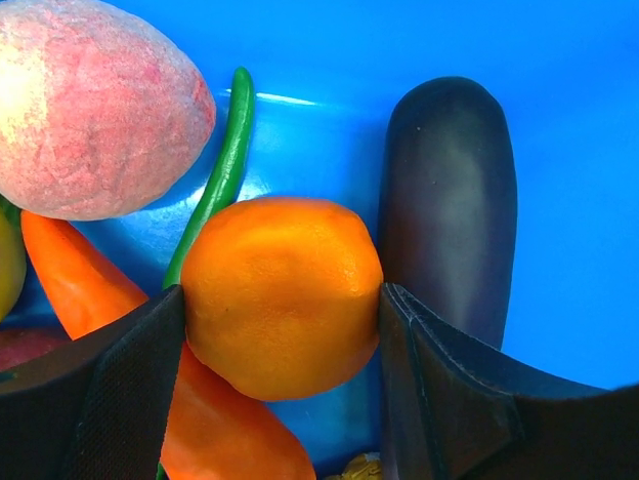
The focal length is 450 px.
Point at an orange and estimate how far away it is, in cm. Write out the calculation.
Pixel: (280, 279)
Edge pixels: (282, 197), (282, 399)
Apparent span = 399 - 197 = 202 px
Physical span ≈ 6.6 cm
Distance from the camera = focal length · physical span / apparent span = 450 · 6.6 / 202 = 14.7 cm
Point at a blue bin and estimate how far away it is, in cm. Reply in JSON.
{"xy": [602, 64], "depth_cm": 16.3}
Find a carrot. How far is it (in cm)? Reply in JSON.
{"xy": [228, 441], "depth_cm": 14.8}
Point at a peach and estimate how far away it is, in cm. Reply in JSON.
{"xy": [81, 103], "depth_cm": 11.8}
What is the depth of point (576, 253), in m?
0.20
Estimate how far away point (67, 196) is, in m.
0.13
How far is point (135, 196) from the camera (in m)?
0.14
